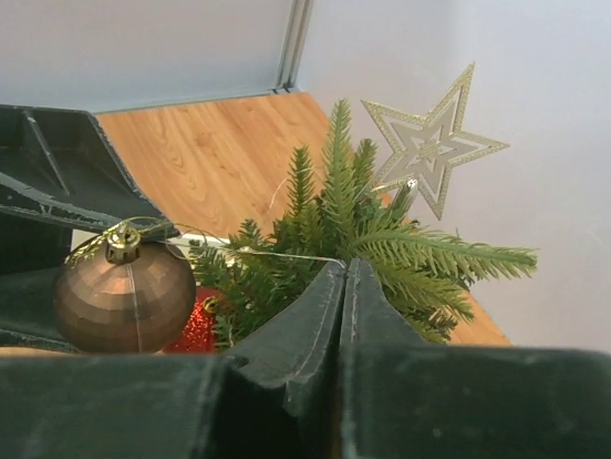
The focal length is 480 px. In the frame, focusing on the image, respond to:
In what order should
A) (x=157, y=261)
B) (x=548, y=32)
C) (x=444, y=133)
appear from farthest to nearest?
(x=548, y=32) → (x=444, y=133) → (x=157, y=261)

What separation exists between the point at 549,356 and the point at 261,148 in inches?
34.51

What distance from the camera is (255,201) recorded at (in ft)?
2.624

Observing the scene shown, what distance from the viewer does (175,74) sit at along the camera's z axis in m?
0.952

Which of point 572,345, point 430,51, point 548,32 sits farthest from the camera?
point 430,51

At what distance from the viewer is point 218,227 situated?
0.746m

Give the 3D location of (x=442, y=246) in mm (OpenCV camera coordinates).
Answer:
(61, 8, 206)

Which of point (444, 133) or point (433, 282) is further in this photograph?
point (444, 133)

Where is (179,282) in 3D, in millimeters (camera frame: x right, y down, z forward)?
(-43, 18, 173)

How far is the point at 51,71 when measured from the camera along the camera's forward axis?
842 millimetres

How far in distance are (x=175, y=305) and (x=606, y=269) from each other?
1.862 feet

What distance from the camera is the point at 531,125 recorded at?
594 millimetres

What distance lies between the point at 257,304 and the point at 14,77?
734 millimetres

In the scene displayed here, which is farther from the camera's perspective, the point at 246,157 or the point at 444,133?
the point at 246,157

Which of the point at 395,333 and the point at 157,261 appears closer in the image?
the point at 395,333

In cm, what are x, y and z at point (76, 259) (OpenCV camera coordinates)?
(-7.5, 1.0, 16.7)

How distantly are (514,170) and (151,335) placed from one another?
59.3 centimetres

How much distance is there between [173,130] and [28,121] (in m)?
0.691

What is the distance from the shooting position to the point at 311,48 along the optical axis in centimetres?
98.6

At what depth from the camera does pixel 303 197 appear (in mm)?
319

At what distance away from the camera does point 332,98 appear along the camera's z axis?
96.7 cm

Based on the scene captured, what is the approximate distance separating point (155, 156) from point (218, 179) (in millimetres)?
110

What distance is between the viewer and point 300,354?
80 mm
